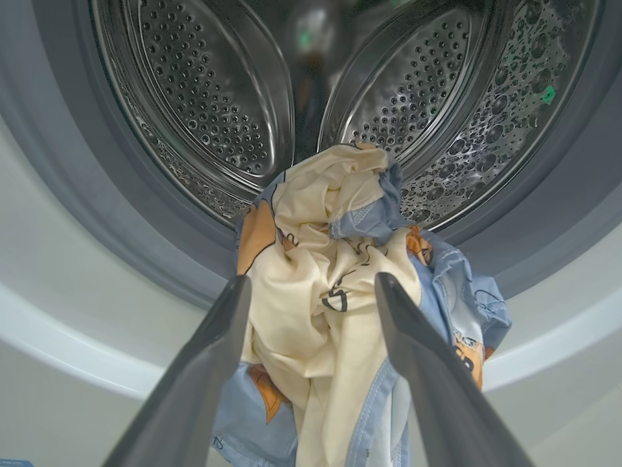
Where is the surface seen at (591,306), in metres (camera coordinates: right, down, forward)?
(0.184, 0.048, 0.205)

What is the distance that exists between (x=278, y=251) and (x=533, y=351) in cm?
19.6

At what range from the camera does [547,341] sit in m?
0.217

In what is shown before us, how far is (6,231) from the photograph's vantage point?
13.5 cm

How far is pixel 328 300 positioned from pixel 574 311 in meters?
0.177

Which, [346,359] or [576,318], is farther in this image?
[576,318]

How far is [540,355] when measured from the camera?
8.69 inches

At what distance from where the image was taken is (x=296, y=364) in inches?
6.22

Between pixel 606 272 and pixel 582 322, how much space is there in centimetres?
3.7

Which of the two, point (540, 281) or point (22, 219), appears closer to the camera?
point (22, 219)

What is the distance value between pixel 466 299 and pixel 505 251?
0.275 ft

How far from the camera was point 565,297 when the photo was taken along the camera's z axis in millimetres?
207

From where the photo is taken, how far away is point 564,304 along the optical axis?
20.9 cm

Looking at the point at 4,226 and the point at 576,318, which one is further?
the point at 576,318

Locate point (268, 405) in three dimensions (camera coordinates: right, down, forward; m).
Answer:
(-0.023, 0.094, 0.175)

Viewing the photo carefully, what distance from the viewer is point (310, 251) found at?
0.163m

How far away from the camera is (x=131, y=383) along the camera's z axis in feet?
0.555
